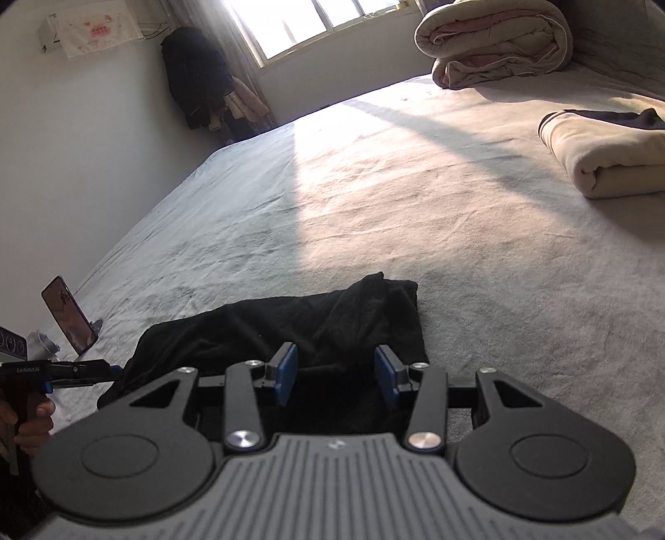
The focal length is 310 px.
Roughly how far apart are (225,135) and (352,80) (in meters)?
1.239

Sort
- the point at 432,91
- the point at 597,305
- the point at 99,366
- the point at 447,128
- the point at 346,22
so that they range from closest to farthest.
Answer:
1. the point at 597,305
2. the point at 99,366
3. the point at 447,128
4. the point at 432,91
5. the point at 346,22

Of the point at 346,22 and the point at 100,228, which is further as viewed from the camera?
the point at 346,22

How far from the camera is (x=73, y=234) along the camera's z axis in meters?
1.349

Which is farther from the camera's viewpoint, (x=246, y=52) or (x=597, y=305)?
(x=246, y=52)

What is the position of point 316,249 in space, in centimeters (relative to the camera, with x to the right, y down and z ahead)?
(-2.1, -3.0, 36.1)

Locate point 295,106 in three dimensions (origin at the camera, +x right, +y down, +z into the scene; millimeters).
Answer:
(-342, -1478, 2394)

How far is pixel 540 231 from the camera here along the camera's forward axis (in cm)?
22.6

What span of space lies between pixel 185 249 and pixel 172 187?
1907mm

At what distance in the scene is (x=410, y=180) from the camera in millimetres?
397

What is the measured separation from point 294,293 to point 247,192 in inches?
19.34

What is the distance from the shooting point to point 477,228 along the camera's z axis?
0.879 feet

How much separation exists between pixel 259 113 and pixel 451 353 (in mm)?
2721

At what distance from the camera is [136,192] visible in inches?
71.23

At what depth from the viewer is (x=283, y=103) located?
2401 mm

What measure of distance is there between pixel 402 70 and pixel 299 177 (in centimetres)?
204.2

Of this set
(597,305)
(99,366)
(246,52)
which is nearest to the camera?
(597,305)

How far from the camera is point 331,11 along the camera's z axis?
1.865 meters

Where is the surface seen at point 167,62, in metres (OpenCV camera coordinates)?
(-1.459, -1.862, 1.929)

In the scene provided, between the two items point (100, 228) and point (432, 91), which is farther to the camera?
point (100, 228)

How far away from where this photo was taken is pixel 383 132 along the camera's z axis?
631mm

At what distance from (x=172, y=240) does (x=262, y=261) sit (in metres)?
0.442

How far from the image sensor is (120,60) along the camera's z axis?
1531mm
